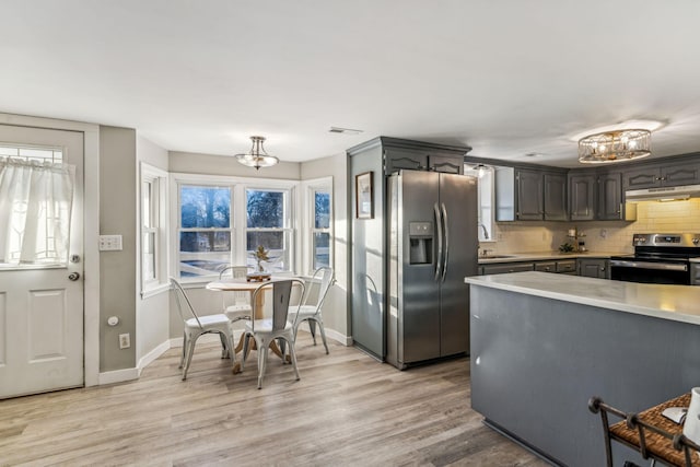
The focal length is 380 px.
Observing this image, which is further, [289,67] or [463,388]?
[463,388]

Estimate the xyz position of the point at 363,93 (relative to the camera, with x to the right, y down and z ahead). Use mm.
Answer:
(90, -922, 2471)

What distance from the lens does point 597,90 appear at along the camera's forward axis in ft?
7.89

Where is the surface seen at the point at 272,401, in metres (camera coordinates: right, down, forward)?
(-0.60, 1.31, 2.92)

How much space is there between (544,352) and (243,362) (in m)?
2.66

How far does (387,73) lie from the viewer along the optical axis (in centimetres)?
216

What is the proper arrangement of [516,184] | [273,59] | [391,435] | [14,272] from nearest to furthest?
[273,59], [391,435], [14,272], [516,184]

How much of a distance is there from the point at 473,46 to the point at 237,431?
8.81 ft

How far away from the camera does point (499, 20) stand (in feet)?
5.25

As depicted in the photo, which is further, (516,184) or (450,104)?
(516,184)

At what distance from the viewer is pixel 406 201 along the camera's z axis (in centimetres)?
354

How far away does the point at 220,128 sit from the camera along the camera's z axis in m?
3.30

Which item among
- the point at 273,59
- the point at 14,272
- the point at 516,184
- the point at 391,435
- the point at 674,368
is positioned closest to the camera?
the point at 674,368

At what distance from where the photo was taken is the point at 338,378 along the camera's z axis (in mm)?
3363

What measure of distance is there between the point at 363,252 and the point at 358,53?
2417 mm

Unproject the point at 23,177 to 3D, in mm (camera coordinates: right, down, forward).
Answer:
(-2536, -433, 2914)

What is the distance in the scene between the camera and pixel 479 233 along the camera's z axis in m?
5.18

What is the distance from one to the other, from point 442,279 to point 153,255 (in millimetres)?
3105

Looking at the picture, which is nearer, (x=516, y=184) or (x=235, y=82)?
(x=235, y=82)

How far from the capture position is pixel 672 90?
7.86ft

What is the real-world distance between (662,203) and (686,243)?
2.09 ft

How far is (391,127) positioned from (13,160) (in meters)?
2.99

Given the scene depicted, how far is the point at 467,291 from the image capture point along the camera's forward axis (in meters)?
3.93
